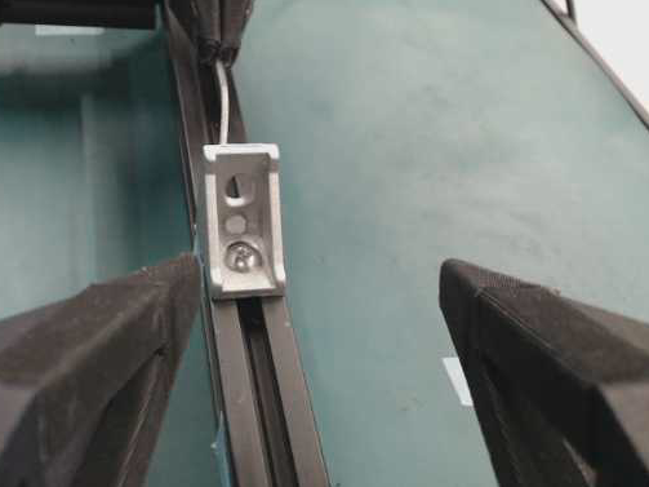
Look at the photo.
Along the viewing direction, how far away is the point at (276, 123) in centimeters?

roughly 32.2 centimetres

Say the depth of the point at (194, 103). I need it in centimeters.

roughly 26.7 centimetres

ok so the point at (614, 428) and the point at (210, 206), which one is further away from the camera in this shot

the point at (210, 206)

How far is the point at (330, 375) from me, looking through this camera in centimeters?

roughly 23.4 centimetres

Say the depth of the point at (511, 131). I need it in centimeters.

roughly 34.4 centimetres

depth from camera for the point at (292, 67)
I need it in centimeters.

roughly 35.4 centimetres

